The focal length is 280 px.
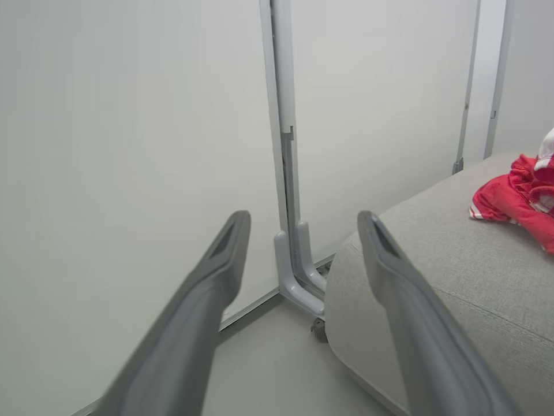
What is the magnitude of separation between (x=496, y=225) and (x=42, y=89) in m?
0.693

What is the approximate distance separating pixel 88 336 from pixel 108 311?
2.03 inches

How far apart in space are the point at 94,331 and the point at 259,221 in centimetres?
37.2

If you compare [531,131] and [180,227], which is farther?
[531,131]

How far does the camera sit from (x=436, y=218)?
463 mm

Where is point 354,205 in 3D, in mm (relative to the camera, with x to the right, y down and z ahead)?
(259, -8, 907)

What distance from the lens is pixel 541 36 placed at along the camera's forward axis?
0.894 metres

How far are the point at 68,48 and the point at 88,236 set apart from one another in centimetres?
27.9

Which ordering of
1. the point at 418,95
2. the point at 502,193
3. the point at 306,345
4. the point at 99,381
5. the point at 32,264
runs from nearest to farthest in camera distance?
the point at 502,193 → the point at 32,264 → the point at 99,381 → the point at 306,345 → the point at 418,95

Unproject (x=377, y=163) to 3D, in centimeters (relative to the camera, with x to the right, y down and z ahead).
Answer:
(34.4, -15.1, 92.3)

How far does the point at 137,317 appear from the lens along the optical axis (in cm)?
56.8

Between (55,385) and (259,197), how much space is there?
49.9cm

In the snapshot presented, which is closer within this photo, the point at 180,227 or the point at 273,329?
the point at 180,227

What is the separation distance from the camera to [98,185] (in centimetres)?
47.3

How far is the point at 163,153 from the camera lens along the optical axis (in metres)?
0.519

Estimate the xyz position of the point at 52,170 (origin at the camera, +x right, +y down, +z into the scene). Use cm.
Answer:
(-32.4, -5.5, 43.4)

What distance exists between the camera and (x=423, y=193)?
2.004ft

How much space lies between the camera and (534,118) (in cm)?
100.3

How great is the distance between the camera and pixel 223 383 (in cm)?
63.2

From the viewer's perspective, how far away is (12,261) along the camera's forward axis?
0.433 meters

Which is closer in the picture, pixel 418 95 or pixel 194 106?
pixel 194 106

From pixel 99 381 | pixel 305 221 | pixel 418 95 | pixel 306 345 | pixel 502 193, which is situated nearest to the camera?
pixel 502 193

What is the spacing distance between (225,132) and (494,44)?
4.120 feet
